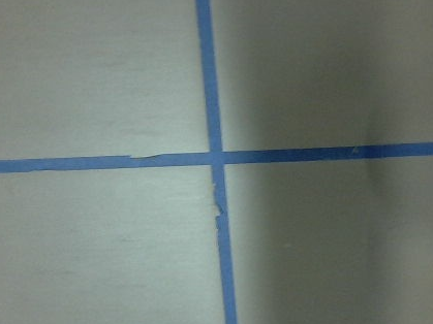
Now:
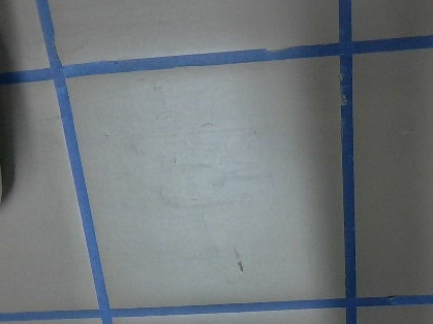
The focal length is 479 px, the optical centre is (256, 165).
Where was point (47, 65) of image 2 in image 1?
out of view
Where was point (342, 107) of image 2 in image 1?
[217, 218]
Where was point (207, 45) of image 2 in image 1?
[65, 150]
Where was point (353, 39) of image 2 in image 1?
[224, 149]
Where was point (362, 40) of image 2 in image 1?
[233, 150]
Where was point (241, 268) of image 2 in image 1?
out of view
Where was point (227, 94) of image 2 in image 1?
[90, 200]
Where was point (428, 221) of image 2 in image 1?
out of view
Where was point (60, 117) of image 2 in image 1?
out of view
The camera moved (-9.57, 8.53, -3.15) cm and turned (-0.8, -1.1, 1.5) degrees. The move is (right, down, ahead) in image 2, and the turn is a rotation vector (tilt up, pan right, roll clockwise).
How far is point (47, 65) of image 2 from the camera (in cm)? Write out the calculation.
Match in image 1: out of view, so can't triangulate
Depth ≈ 40.4 cm
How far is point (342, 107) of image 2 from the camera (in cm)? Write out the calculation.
Match in image 1: (217, 218)
Lens distortion: small
Without the rotation = (217, 218) rotated by (0.8, 1.1, -1.5) degrees = (228, 212)
Parallax in x = 228 - 342 = -114 px
Pixels from centre = 228 - 256 = -28 px
Depth = (focal length · move right - pixels from centre · move ahead) / parallax = (479 · (-9.57) - (-28) · (-3.15)) / (-114) = (-4584.03 - 88.2) / (-114) = -4672.23 / (-114) = 41.0 cm
